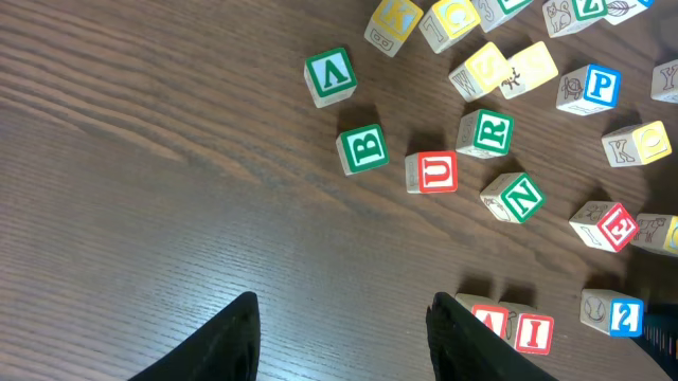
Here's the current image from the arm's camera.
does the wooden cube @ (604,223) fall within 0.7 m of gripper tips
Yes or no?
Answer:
Yes.
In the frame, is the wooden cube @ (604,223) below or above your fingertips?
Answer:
Above.
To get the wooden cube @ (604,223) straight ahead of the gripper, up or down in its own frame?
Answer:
Down.
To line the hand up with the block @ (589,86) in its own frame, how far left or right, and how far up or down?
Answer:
0.199 m right, 0.028 m up.
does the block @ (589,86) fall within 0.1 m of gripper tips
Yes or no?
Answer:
No.
